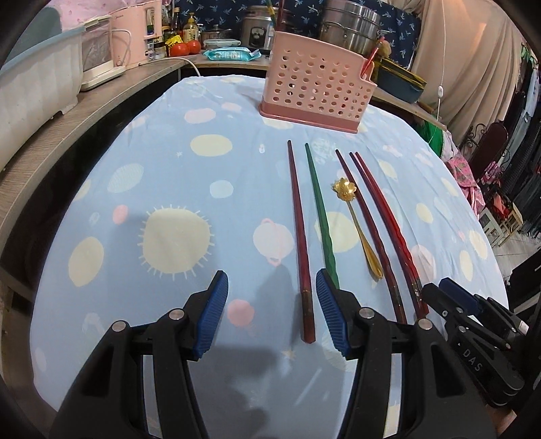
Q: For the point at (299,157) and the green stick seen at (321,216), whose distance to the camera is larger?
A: point at (299,157)
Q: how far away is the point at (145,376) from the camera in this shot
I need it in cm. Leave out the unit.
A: 9.0
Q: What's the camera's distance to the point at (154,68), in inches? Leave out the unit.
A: 15.2
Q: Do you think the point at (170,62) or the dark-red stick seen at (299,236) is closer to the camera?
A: dark-red stick seen at (299,236)
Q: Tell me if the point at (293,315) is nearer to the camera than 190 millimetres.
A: Yes
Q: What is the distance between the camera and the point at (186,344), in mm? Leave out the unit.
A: 62
